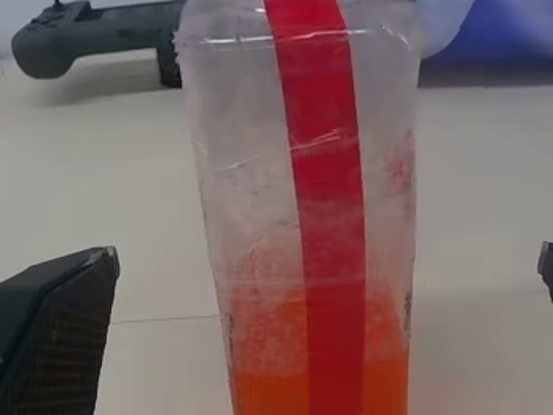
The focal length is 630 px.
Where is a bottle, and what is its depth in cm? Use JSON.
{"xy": [300, 43], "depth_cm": 10.0}
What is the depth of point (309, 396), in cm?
13.5
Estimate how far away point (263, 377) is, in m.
0.133
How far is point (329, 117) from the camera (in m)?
0.106
